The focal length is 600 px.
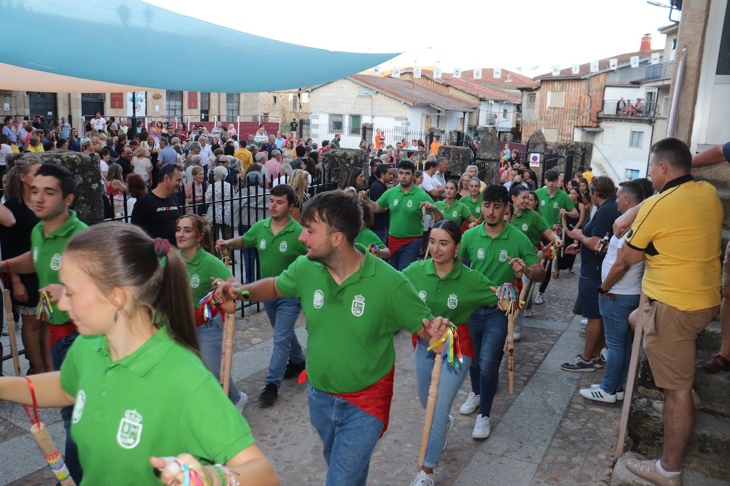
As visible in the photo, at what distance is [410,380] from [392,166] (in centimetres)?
585

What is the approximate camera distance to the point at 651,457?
15.4 feet

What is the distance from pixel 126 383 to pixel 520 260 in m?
3.92

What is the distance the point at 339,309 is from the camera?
3504mm

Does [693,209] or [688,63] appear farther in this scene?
[688,63]

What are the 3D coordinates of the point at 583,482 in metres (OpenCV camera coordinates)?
(1.72, 1.88, 4.74)

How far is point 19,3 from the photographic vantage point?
5.35 m

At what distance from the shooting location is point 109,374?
6.71 feet

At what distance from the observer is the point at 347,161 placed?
35.9 ft

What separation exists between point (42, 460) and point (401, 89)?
134 feet

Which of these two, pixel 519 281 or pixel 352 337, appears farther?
pixel 519 281

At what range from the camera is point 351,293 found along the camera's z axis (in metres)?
3.50

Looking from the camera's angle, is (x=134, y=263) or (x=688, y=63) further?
(x=688, y=63)

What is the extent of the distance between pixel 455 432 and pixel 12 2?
552cm

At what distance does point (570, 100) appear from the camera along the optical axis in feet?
148

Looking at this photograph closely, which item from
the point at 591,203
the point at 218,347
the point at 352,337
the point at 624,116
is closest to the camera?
the point at 352,337

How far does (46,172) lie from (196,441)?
3.24 metres

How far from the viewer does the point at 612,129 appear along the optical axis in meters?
41.8

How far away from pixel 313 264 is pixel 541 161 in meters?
16.5

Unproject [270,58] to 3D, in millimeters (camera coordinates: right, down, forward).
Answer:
(-1216, -2381, 7785)

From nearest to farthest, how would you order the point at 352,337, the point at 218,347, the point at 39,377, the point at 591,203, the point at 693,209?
the point at 39,377, the point at 352,337, the point at 693,209, the point at 218,347, the point at 591,203

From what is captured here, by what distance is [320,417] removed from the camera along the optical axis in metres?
3.64

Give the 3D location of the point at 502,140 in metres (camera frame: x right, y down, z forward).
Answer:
(10.06, -7.53, 44.22)
